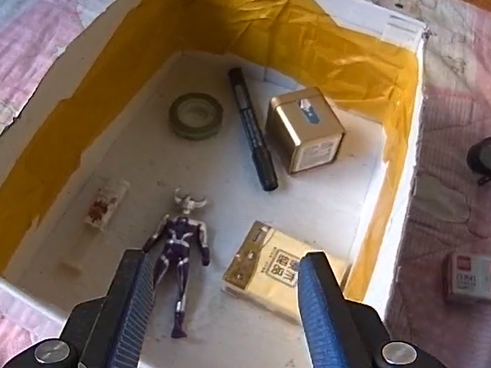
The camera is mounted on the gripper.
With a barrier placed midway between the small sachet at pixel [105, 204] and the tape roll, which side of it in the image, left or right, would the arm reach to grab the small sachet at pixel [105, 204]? Left.
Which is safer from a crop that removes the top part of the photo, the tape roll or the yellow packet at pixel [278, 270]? The yellow packet.
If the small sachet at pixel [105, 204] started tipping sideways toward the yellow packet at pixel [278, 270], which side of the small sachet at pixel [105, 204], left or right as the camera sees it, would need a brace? Right.
